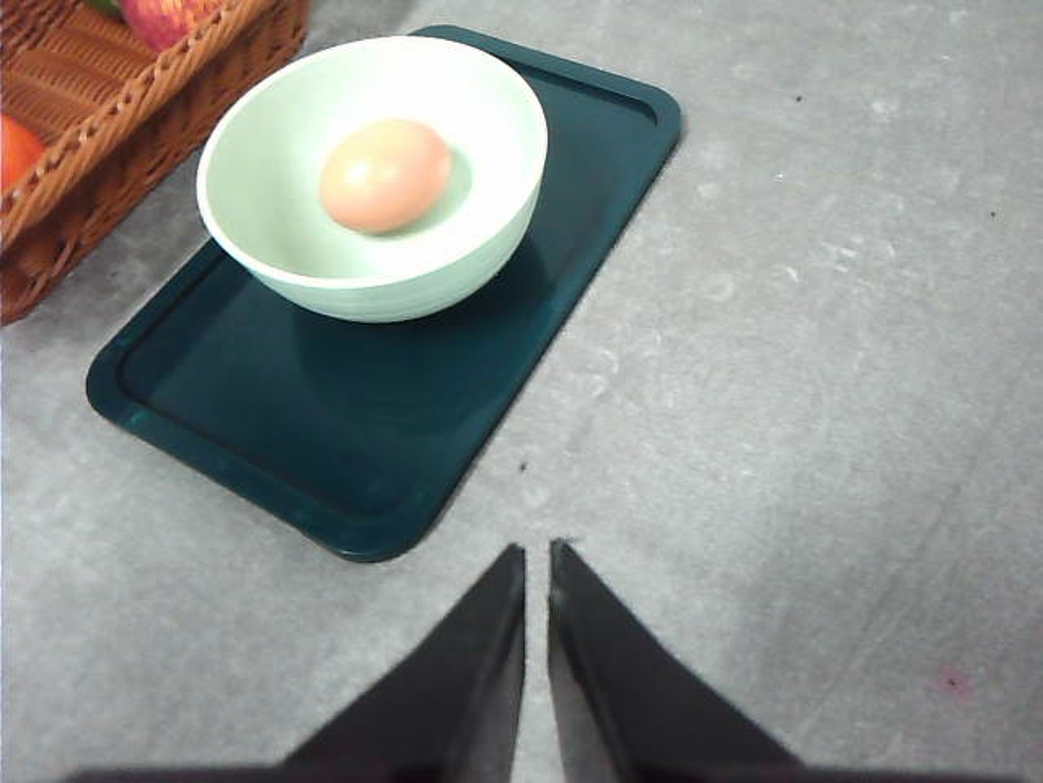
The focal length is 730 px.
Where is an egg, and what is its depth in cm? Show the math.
Position in the image: (383, 175)
Edge pixels: (331, 216), (440, 135)
Apparent size = sqrt((440 - 331)^2 + (216 - 135)^2) = 136 px
Actual size ≈ 5.7 cm
Depth = focal length * actual size / apparent size = 730 * 5.7 / 136 = 30.6 cm
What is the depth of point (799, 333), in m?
0.302
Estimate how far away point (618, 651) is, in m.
0.087
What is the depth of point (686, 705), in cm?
7.6
